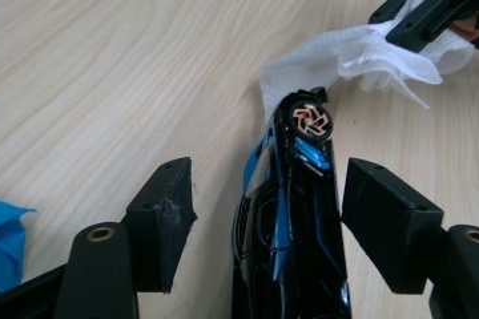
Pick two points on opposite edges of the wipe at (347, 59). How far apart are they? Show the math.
True size ≈ 12.4 cm
Edges: (264, 66), (473, 49)
Size in the image = √((473 - 264)² + (66 - 49)²) = 210 px
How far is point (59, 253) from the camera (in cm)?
14.1
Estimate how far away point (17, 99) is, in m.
0.178
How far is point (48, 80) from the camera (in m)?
0.188
